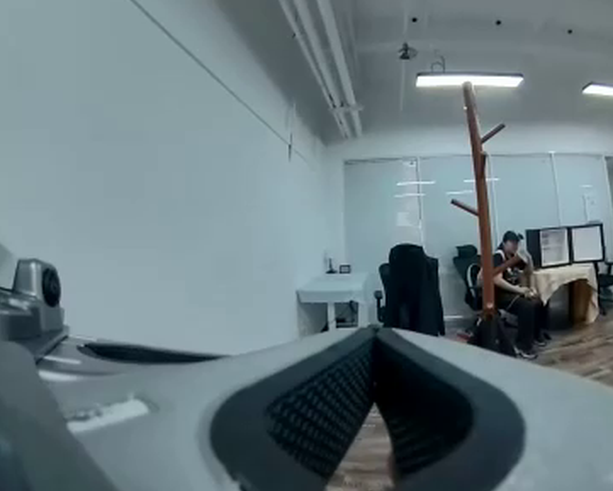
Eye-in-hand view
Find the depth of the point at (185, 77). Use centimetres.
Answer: Maybe 102.6 cm.
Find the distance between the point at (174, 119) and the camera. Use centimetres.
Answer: It's roughly 101.3 cm from the lens.
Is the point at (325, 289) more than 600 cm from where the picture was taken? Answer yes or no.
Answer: No.
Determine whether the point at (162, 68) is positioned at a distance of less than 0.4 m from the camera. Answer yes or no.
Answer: No.
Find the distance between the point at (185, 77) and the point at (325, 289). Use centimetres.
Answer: It comes to 191.1 cm.
